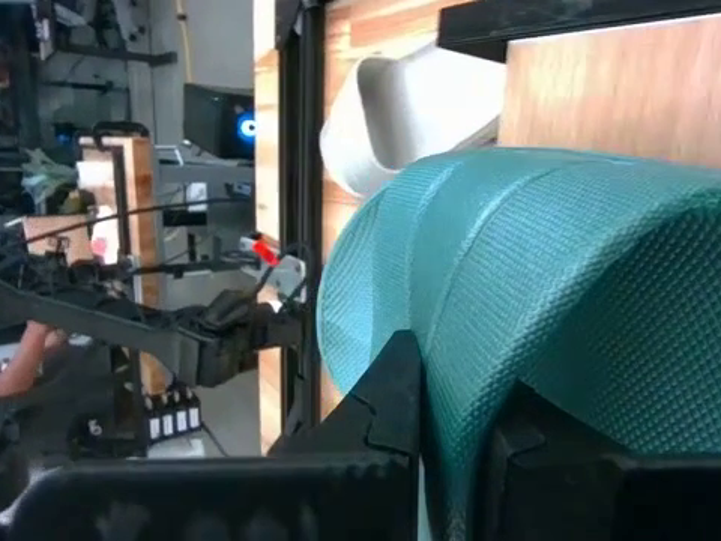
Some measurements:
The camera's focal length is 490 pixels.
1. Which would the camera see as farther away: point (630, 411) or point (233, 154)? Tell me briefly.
point (233, 154)
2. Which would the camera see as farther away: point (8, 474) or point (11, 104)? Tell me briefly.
point (11, 104)
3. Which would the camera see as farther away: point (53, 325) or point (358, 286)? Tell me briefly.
point (53, 325)
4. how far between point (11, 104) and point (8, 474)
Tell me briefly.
4601 millimeters
